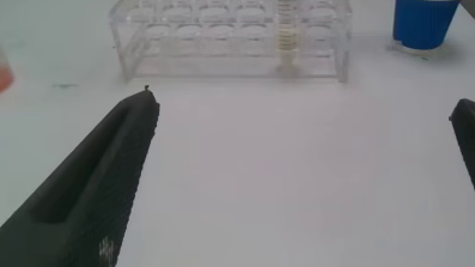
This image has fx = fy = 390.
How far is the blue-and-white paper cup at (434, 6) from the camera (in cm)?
40.3
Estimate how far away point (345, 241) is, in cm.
26.5
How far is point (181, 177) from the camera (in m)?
0.311
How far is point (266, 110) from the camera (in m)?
0.376
